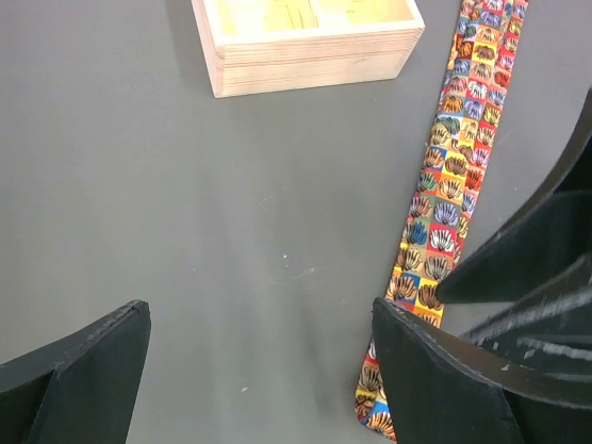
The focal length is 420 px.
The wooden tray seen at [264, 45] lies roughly 21.8 centimetres from the fingertips.
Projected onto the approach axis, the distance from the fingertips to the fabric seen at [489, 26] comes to 33.1 centimetres.
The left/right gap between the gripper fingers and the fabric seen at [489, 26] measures 21.2 centimetres to the right.
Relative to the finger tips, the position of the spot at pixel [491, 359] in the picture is lower.
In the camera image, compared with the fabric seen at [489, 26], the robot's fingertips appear lower.
